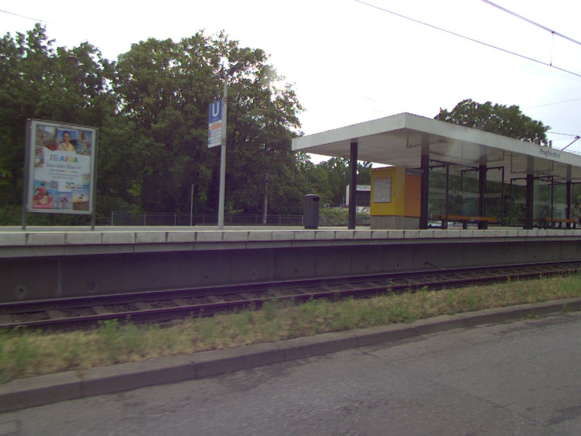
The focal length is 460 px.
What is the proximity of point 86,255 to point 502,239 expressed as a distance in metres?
13.8

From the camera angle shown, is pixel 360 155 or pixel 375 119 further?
pixel 360 155

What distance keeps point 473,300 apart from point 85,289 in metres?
6.61

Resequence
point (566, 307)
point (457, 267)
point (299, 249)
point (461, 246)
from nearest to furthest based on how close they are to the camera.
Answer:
point (566, 307) → point (299, 249) → point (457, 267) → point (461, 246)

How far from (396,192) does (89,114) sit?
2241cm

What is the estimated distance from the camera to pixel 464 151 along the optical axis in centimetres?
1677

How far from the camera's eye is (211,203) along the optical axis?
3615 centimetres

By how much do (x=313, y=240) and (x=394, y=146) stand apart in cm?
665

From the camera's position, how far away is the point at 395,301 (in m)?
6.79

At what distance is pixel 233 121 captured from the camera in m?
32.7

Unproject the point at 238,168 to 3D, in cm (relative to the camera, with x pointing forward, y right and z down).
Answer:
(3713, -427, -385)

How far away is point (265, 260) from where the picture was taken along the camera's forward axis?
1072cm

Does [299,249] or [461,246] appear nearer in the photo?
[299,249]

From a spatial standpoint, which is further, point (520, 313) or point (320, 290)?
point (320, 290)

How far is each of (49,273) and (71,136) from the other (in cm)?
326

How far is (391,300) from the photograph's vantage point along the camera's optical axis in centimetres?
647

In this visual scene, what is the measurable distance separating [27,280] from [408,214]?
1217 cm

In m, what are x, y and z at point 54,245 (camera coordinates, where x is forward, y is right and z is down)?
(7.39, -3.94, 0.44)

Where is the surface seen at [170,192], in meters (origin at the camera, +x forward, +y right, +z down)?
(37.16, -9.88, -1.99)

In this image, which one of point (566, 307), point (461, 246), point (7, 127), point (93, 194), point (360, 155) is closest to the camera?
point (566, 307)

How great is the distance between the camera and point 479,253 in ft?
52.0

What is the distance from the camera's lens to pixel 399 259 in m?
13.5

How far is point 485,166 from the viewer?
19168 mm
